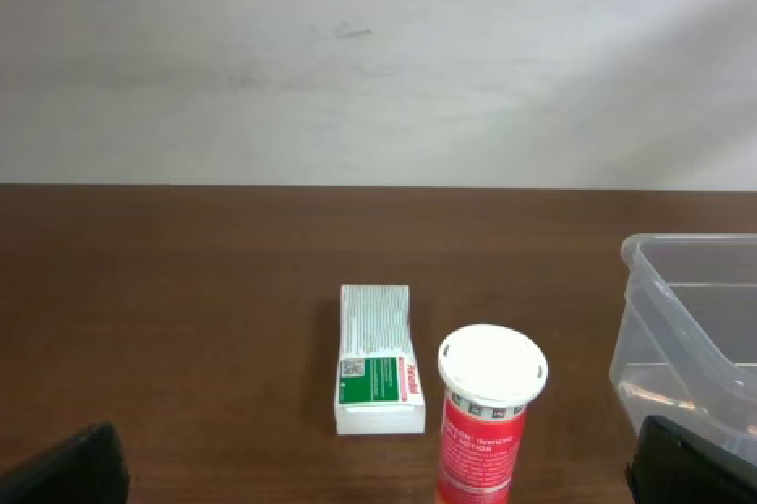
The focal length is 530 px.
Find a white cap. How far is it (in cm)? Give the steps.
Pixel: (491, 358)
Opposite edges: (439, 348), (544, 383)
Span in the image = sqrt((544 - 439)^2 + (383 - 348)^2) = 111 px
Actual span ≈ 3.3 cm
Depth = focal length * actual span / span in the image = 530 * 3.3 / 111 = 15.8 cm
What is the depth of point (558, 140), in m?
0.595
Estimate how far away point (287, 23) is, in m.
0.537
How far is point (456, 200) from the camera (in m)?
0.591
